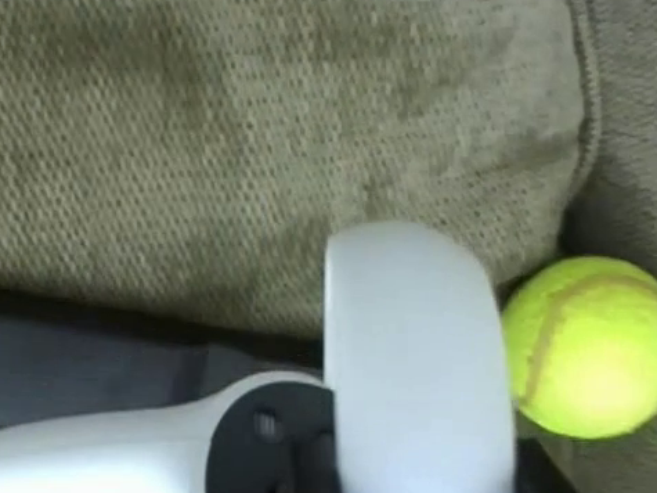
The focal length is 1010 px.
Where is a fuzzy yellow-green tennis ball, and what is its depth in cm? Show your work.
Position in the image: (591, 320)
Endpoints: (585, 256), (608, 436)
Size in pixels = sqrt((608 - 585)^2 + (436 - 256)^2) = 181 px
True size: about 6.0 cm
Distance from the camera = focal length * true size / size in pixels = 1010 * 6.0 / 181 = 33.5 cm
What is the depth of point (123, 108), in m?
0.301
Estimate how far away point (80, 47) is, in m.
0.291
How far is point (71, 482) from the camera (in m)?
0.205
